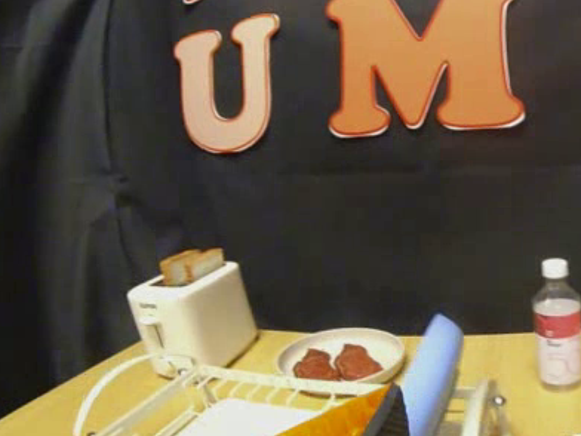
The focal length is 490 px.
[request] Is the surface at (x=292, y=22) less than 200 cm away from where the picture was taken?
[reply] yes
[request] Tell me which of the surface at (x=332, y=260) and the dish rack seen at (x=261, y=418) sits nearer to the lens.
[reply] It's the dish rack seen at (x=261, y=418).
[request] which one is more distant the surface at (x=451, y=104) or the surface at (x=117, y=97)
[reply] The surface at (x=117, y=97) sits farther back.
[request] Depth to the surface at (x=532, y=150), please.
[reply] 69.5 cm.
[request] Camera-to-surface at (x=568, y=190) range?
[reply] Its depth is about 67.5 cm.
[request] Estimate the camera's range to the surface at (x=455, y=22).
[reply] Maybe 72.5 cm.
